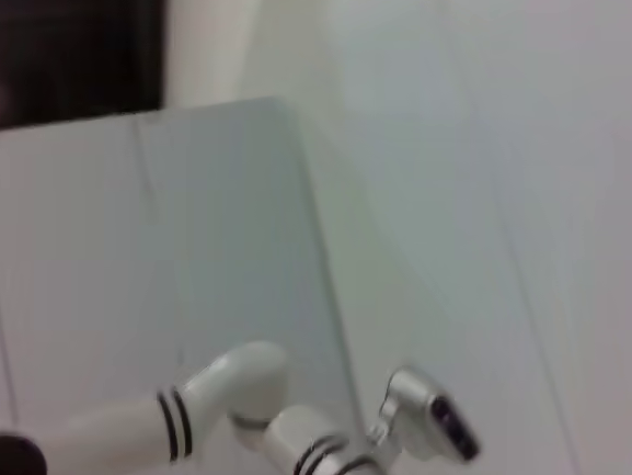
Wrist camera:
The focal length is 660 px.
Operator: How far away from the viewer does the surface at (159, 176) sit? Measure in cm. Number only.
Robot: 162.6
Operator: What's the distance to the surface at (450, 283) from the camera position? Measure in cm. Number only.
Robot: 94.6
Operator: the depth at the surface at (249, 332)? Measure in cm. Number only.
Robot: 159.0
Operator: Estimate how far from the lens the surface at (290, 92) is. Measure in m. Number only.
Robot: 1.546
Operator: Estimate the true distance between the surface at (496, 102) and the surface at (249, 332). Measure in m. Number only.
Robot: 0.981
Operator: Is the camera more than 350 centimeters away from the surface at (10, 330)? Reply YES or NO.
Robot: NO
